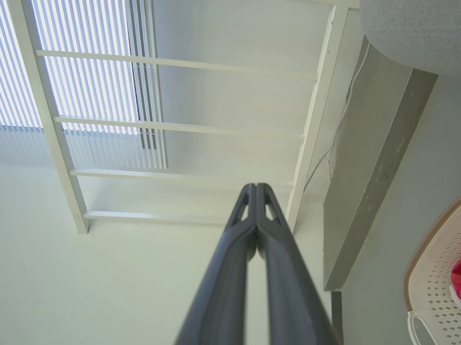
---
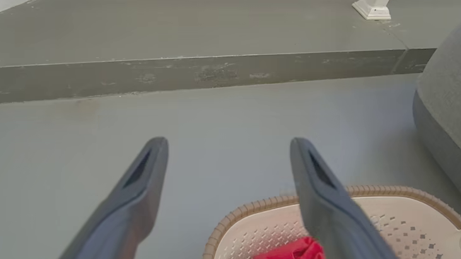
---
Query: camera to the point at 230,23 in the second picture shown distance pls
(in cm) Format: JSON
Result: {"estimate_cm": 63.4}
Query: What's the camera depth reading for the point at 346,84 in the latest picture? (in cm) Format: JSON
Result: {"estimate_cm": 67.1}
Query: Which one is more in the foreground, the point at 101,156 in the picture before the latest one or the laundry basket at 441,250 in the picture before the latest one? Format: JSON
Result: {"estimate": "laundry basket at 441,250 in the picture before the latest one"}
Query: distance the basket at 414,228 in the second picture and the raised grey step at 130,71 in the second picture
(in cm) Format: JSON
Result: {"estimate_cm": 47.3}
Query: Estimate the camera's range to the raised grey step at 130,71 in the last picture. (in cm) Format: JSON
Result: {"estimate_cm": 52.8}
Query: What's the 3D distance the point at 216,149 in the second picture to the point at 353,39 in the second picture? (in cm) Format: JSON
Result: {"estimate_cm": 39.5}
